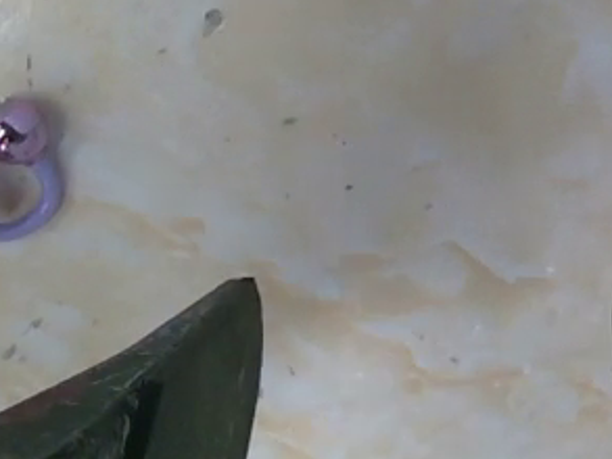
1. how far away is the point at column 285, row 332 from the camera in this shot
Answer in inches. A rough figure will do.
8 in from the camera.
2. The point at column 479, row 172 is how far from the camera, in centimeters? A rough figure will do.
Approximately 20 cm.
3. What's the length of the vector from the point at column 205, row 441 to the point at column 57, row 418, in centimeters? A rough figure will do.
That's roughly 3 cm.
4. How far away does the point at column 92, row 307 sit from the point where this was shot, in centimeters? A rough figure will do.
Depth: 21 cm.
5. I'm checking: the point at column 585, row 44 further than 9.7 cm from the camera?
yes
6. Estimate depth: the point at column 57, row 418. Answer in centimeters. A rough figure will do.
9 cm from the camera.
